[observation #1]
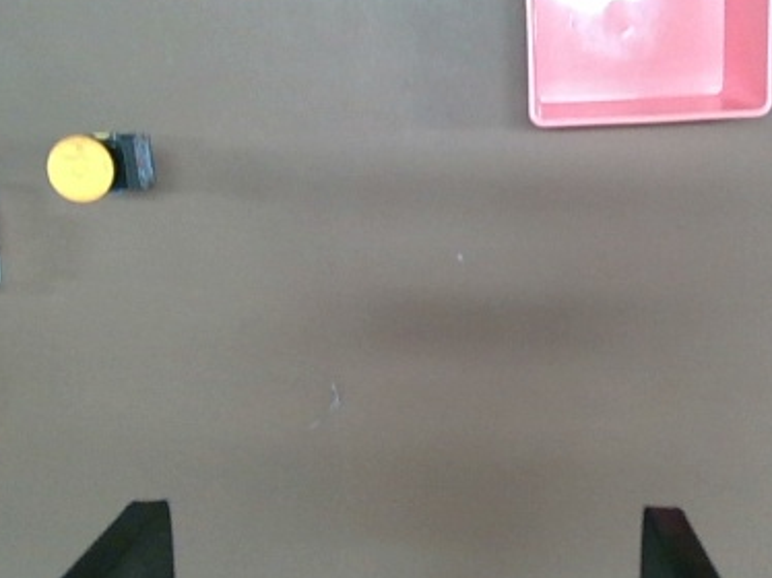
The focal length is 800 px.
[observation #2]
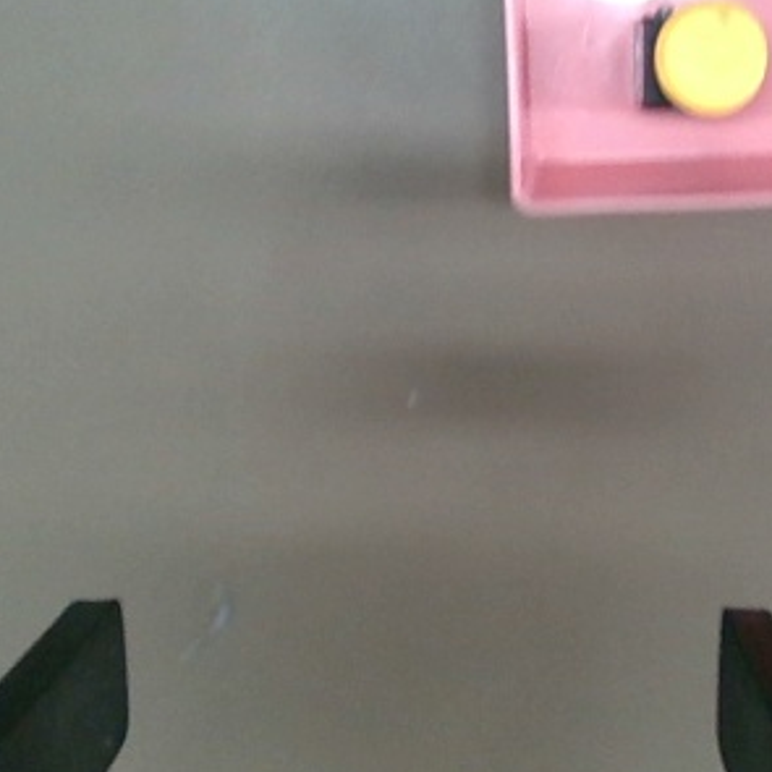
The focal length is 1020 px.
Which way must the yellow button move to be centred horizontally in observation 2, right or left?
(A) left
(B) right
A
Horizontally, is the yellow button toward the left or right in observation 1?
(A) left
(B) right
A
